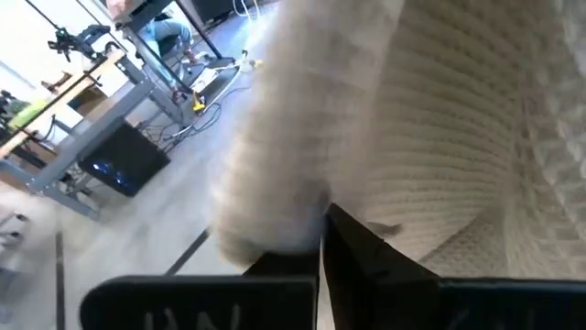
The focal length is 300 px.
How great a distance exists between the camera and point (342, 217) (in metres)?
0.090

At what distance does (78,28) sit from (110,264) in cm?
205.5

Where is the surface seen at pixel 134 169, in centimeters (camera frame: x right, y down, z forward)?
(-136.1, 1.3, 248.6)

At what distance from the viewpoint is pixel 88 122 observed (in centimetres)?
248.6

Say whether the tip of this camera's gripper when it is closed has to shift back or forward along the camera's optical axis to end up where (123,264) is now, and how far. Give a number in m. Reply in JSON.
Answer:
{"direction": "forward", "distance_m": 1.859}

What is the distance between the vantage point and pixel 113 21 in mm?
2663

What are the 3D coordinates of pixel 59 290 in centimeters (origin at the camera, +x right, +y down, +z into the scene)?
(-172.6, 89.7, 214.8)

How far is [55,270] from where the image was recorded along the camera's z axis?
236.9 centimetres

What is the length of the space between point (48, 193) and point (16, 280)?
0.920 m

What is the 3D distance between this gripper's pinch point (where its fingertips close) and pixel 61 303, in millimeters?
2680

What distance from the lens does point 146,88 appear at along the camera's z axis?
2.613 metres

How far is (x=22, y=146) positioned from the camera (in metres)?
2.346

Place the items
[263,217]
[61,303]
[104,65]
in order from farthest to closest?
[104,65] > [61,303] > [263,217]

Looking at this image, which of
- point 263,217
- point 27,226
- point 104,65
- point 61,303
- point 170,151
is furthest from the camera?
point 27,226

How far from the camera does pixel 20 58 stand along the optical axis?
2.481 m

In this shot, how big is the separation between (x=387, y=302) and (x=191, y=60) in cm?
359.8

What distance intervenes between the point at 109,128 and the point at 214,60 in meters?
1.370

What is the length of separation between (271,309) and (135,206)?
8.839 ft

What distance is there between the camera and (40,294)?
224.2 cm

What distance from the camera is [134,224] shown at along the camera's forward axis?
7.314 feet

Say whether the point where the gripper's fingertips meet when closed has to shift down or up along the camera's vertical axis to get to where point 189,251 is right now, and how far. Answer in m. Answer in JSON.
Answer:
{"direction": "down", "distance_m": 0.469}

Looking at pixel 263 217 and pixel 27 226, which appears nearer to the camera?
pixel 263 217

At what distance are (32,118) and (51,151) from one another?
0.352 metres

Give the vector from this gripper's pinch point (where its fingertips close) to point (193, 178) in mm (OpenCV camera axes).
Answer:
(-773, 61, 2107)

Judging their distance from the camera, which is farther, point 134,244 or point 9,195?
point 9,195

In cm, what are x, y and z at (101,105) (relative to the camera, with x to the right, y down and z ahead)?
(-174.0, -55.1, 262.9)

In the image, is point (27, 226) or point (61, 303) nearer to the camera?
point (61, 303)
